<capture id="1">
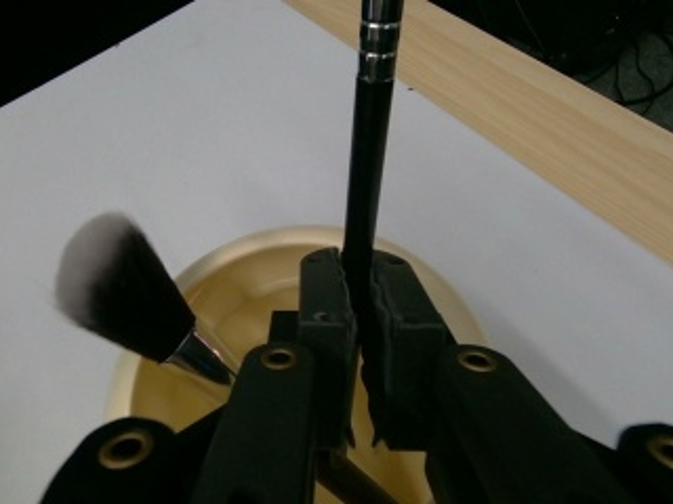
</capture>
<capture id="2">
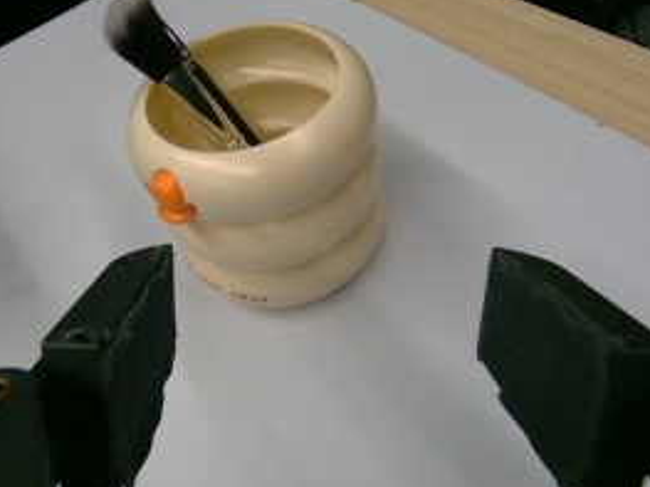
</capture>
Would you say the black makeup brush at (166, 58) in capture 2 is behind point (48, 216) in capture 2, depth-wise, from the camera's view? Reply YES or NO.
NO.
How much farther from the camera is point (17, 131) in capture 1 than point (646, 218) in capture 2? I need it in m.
0.049 metres.
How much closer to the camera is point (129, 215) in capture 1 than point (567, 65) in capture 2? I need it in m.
0.105 metres.
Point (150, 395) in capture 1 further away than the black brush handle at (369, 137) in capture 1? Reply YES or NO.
YES.
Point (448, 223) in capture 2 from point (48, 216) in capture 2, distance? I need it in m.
About 0.237 metres.
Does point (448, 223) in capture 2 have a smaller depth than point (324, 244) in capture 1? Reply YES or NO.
NO.
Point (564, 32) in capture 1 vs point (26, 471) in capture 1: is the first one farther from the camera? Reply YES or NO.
YES.
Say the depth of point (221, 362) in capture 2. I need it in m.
About 0.248 metres.
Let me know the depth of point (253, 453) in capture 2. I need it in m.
About 0.222 metres.
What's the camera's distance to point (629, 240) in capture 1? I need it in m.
About 0.230 metres.
